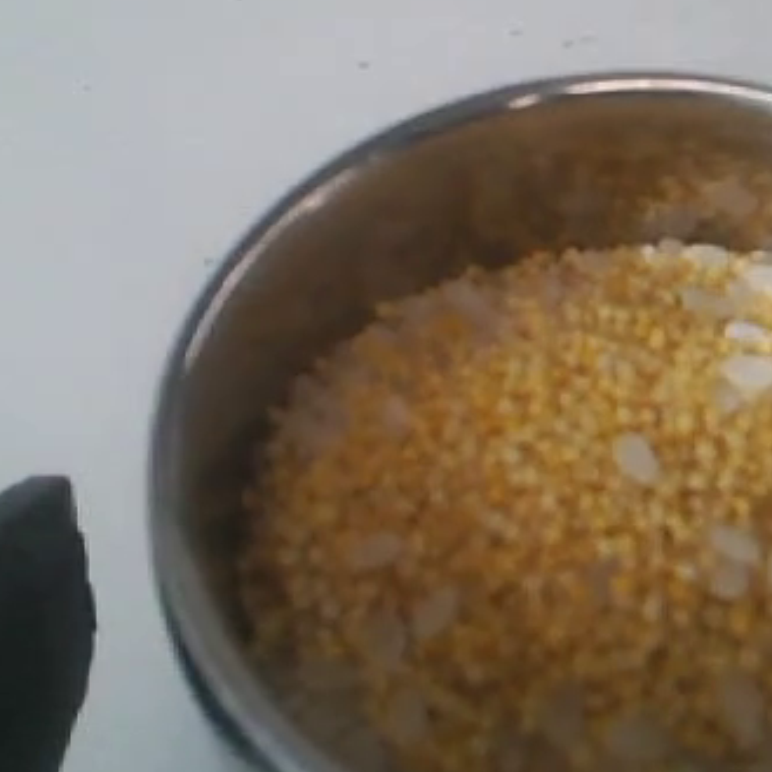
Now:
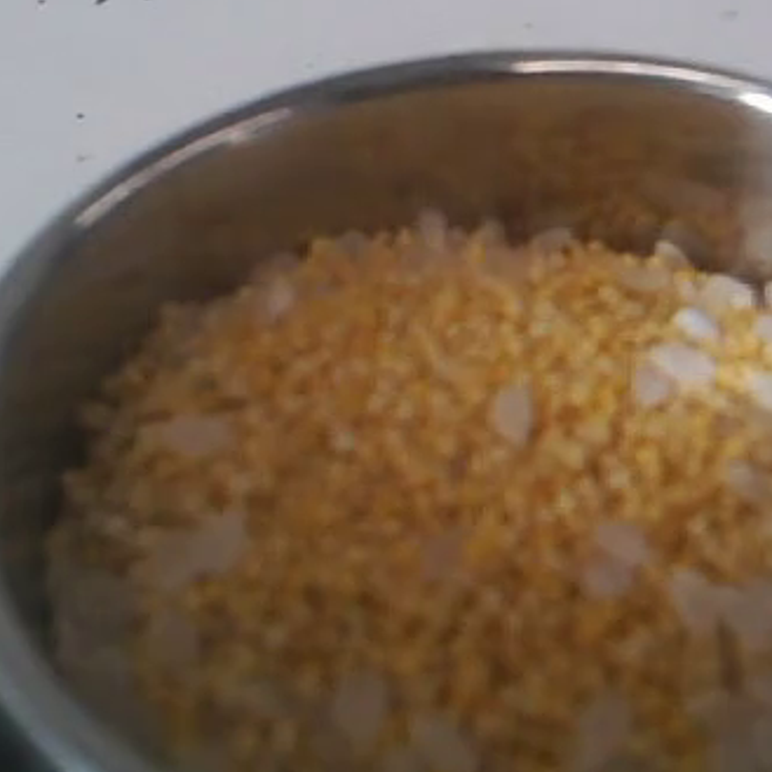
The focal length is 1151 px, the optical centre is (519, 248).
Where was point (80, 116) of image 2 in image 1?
out of view
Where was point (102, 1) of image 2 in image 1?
out of view
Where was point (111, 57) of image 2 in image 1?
out of view
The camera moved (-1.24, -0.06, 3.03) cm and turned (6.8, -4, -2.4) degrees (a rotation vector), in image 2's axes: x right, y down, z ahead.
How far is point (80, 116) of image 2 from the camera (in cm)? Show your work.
Match in image 1: out of view, so can't triangulate
Depth ≈ 26.4 cm
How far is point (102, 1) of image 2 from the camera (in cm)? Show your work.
Match in image 1: out of view, so can't triangulate
Depth ≈ 31.1 cm
